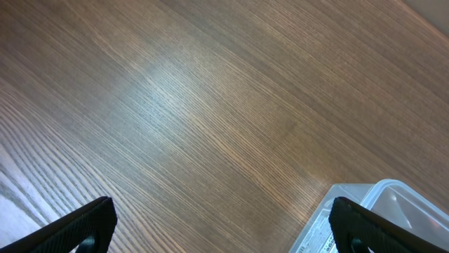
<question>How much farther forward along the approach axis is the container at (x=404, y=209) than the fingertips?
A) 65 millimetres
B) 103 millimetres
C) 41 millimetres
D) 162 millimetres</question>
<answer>D</answer>
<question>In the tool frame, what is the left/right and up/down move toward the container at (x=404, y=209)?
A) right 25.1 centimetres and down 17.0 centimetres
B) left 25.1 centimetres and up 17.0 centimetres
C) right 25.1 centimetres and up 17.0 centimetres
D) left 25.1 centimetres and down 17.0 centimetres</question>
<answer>A</answer>
